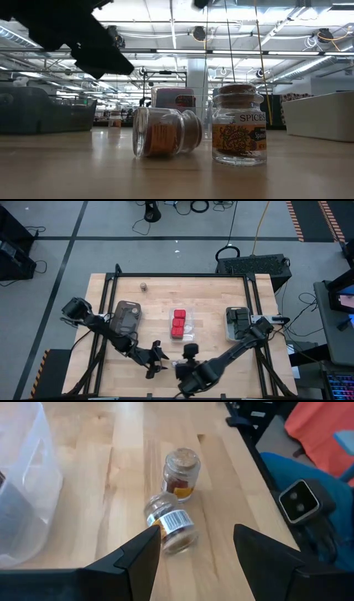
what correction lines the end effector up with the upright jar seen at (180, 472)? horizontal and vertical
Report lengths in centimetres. Left 0.8 cm, then up 2.1 cm
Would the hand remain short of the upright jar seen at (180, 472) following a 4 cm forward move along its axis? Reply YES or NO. YES
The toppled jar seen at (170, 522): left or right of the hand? Left
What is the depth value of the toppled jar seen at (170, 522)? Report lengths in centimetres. 16.3 cm
